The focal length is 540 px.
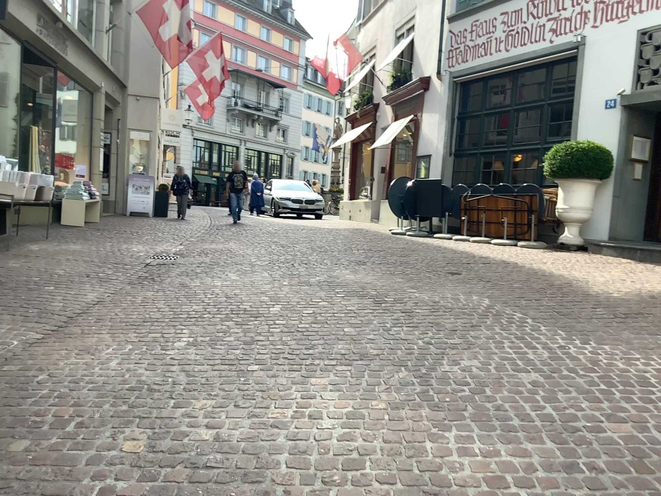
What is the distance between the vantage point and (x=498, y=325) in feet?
14.2

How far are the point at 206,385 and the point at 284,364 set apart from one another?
1.77ft

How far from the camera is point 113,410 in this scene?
2781 millimetres

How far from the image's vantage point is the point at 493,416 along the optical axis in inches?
108

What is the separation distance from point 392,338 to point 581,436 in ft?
5.47

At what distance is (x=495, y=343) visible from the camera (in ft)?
12.7

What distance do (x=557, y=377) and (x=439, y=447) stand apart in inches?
46.2

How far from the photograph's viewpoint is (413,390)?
305 centimetres

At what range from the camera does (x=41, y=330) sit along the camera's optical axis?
406 cm

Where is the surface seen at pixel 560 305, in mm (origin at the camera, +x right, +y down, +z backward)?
(2126, 511, -4914)

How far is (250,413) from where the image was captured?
2.75 meters

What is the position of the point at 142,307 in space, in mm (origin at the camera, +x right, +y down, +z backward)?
(-1623, 524, -4816)

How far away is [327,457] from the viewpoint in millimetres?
2350

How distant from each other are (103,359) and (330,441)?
1796mm

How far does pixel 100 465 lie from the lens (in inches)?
90.0

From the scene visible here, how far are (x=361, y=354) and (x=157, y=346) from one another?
1416 mm

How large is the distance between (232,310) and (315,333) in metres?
1.02

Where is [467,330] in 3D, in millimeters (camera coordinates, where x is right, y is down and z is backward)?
(1103, 639, -4215)
